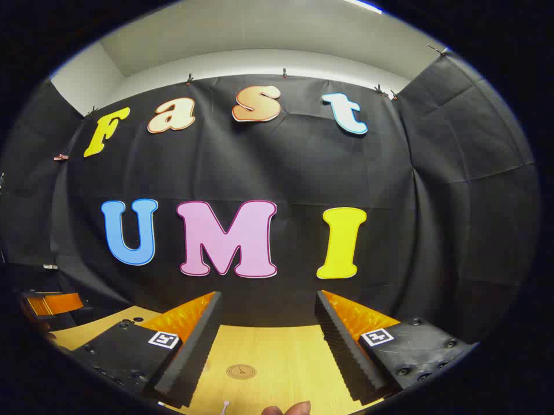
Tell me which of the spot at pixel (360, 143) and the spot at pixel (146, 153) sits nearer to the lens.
spot at pixel (146, 153)

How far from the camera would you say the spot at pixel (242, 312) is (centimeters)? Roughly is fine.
63

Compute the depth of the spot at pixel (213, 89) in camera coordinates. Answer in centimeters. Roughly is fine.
68

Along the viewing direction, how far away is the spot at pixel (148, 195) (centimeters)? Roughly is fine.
60

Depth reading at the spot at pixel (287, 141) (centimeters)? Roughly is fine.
67

